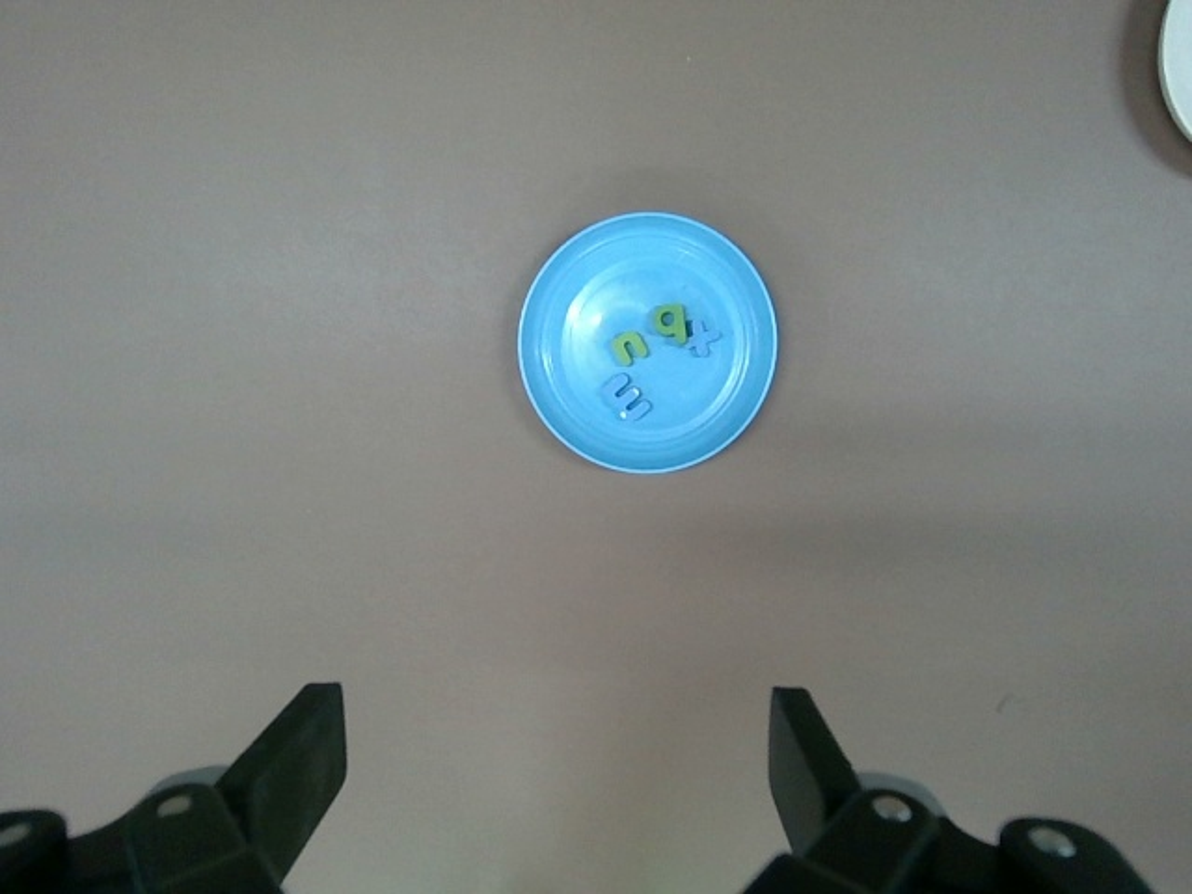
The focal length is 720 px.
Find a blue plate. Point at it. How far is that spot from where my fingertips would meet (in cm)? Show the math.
Where the fingertips would meet: at (556, 728), depth ≈ 16.4 cm
Blue plate: at (580, 298), depth ≈ 57.1 cm
Forward = object depth - fingertip depth = 57.1 - 16.4 = 40.7 cm
Right of the fingertips ≈ -0.7 cm
Down from the fingertips ≈ -18.5 cm
Straight-line distance = √(forward² + right² + down²) = √(40.7² + (-0.7)² + (-18.5)²) = 44.7 cm
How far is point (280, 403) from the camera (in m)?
0.596
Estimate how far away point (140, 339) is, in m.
0.591
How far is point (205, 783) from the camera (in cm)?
11.1
